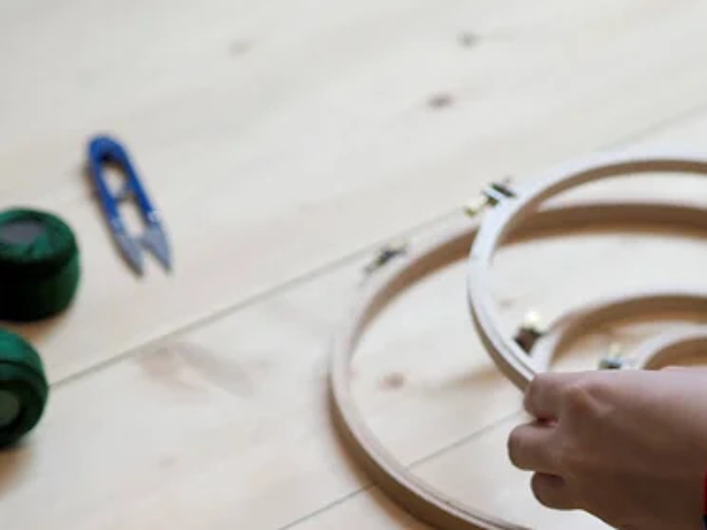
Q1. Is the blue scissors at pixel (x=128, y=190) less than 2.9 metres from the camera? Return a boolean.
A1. true

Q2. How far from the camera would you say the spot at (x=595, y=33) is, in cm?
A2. 133.6 centimetres

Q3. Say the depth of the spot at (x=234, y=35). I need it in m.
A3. 1.323 metres

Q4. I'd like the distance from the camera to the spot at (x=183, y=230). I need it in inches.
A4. 45.9 inches

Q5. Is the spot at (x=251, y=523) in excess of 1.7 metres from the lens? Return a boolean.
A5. false

